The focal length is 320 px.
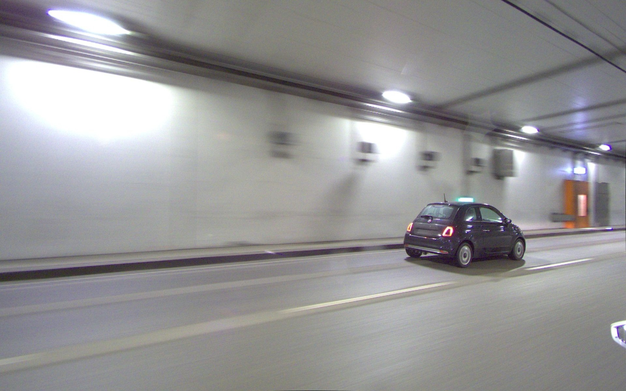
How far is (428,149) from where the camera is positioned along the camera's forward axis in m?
11.9

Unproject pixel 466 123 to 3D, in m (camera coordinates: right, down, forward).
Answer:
(6.47, -3.03, 13.73)

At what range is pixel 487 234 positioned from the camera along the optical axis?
7.95 meters

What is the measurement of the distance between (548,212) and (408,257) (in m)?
14.9

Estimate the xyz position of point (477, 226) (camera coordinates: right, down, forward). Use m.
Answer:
(3.81, 0.65, 7.56)

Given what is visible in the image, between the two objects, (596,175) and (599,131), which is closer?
(599,131)

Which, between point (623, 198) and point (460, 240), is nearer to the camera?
point (460, 240)

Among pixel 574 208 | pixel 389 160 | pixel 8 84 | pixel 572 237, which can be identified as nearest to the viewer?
pixel 8 84

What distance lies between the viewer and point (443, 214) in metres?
7.18

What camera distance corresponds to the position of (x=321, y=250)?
320 inches

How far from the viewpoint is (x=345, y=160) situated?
1071cm

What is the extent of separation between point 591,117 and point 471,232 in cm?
1162

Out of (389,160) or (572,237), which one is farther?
(572,237)

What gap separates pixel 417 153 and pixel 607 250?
648 cm

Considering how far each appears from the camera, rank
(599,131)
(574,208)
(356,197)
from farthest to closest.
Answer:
1. (574,208)
2. (599,131)
3. (356,197)

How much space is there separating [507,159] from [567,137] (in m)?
7.36

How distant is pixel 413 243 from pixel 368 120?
18.1 feet

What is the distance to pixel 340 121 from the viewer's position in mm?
10565

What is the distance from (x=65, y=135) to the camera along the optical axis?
22.6 ft

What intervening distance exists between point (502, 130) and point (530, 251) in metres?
7.71

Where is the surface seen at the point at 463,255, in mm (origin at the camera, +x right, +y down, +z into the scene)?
(3766, 1409, 8182)

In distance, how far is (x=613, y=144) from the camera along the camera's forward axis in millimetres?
20928

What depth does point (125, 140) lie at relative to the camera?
747cm
